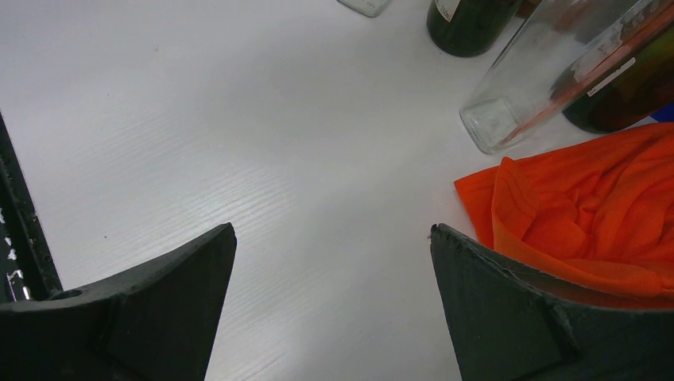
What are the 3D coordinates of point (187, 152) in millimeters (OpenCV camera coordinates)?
(-128, -34, 298)

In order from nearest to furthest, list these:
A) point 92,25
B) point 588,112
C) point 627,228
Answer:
1. point 627,228
2. point 588,112
3. point 92,25

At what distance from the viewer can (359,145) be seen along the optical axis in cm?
30.7

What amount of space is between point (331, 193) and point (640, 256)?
22.1 centimetres

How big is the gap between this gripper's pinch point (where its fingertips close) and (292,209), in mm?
142

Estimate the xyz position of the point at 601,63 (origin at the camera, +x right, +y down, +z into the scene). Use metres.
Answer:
(0.153, -0.074, 0.195)

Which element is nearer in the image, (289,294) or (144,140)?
(289,294)

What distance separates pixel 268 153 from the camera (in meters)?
0.301

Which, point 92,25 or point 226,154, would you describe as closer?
point 226,154

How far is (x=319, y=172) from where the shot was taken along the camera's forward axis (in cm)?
29.7

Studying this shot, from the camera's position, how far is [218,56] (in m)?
0.328

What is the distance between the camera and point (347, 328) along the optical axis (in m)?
0.261

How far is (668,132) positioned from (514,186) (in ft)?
0.581

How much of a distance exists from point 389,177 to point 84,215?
0.255 m

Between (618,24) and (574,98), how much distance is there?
58 millimetres

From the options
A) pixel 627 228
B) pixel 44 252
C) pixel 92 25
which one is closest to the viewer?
pixel 627 228

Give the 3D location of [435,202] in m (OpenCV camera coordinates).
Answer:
(0.085, 0.009, 0.294)

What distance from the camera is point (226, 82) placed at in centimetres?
32.0

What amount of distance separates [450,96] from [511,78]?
7.5 cm

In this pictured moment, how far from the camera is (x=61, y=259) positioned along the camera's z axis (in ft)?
0.879

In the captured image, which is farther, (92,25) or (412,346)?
(92,25)

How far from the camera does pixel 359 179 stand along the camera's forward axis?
29.7 cm

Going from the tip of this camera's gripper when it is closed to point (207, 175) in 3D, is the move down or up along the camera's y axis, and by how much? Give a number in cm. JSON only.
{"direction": "up", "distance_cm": 3.0}

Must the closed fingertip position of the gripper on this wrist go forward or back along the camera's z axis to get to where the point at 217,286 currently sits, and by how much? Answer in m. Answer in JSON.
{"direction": "back", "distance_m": 0.024}

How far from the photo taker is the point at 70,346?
5.7cm

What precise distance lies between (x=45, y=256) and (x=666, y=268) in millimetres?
419

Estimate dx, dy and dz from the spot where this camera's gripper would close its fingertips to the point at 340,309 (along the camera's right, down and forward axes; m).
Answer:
(0.006, 0.074, 0.115)
